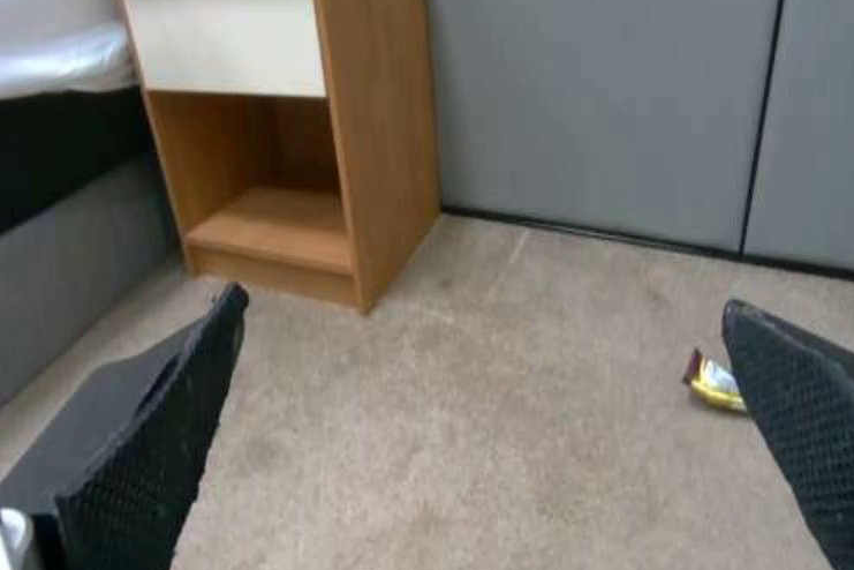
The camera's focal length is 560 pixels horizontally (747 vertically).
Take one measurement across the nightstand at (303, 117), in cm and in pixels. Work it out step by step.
Actual size ≈ 48.9 cm
Opposite edges: (156, 142), (431, 97)
Size in the image = √((431 - 156)² + (142 - 97)²) = 279 px
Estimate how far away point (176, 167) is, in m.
1.01
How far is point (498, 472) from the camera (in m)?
0.66
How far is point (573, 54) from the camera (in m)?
0.92
